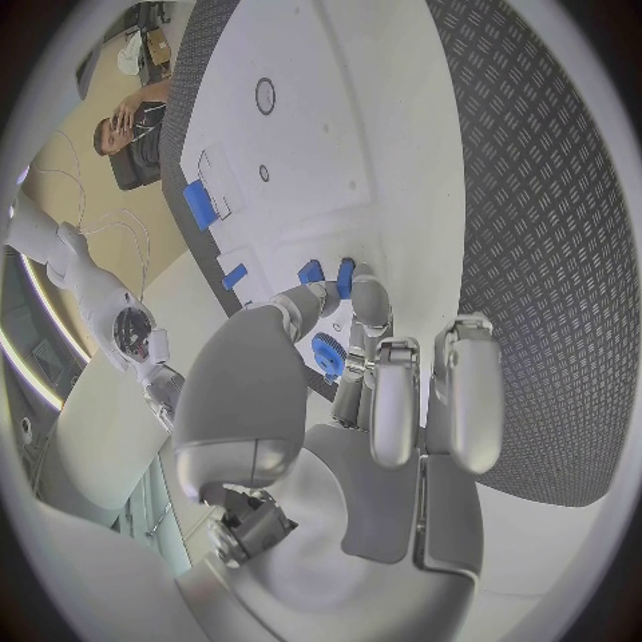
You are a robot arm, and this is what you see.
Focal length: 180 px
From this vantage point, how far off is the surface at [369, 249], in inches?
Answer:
4.3 in.
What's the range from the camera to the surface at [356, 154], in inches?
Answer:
3.1 in.
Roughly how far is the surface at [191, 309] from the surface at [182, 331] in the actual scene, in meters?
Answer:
0.162 m.
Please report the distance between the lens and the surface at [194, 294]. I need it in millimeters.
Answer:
1234 mm.
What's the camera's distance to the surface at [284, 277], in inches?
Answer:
7.9 in.
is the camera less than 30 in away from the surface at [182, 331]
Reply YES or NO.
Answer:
NO.
